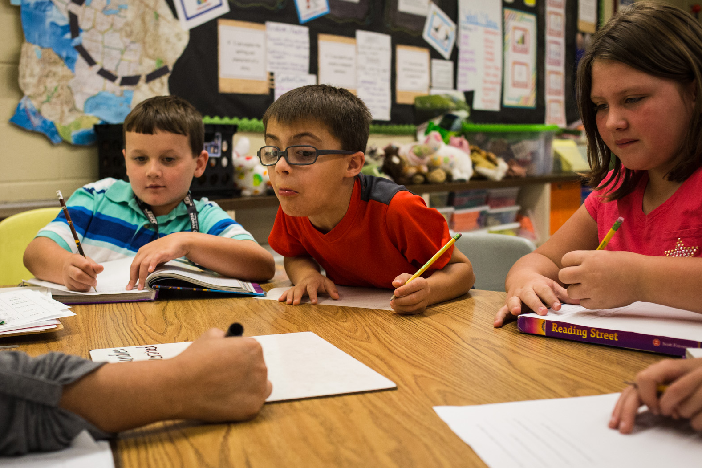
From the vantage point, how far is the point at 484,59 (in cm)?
360

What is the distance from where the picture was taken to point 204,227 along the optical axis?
1460 mm

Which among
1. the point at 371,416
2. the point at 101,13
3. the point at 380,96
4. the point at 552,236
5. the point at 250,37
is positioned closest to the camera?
the point at 371,416

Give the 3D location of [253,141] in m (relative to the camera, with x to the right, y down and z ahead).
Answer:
(-0.42, -0.40, 2.52)

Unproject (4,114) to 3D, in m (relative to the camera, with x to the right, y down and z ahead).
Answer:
(-1.14, -0.40, 1.87)

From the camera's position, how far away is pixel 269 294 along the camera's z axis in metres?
1.16

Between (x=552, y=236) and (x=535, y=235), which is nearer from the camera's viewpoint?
(x=552, y=236)

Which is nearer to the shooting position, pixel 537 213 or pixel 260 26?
pixel 260 26

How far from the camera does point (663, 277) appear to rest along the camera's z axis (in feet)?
2.66

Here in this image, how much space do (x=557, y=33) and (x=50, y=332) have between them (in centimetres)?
403

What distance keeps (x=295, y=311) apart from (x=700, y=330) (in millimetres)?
586

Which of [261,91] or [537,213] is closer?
[261,91]

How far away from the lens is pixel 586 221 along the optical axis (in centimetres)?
117

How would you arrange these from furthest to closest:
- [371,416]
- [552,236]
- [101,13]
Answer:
[101,13]
[552,236]
[371,416]

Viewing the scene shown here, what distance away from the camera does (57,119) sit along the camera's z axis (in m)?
1.95

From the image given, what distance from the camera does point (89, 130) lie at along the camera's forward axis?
2.03m

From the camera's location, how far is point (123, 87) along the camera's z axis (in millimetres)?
2084

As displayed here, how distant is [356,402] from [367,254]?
66cm

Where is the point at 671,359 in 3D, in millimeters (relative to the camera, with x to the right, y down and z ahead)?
(381, 149, 723)

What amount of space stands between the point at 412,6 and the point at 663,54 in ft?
7.82

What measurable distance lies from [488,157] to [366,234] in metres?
2.18

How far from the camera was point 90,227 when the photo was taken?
143 centimetres

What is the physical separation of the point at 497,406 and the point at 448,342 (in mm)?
241
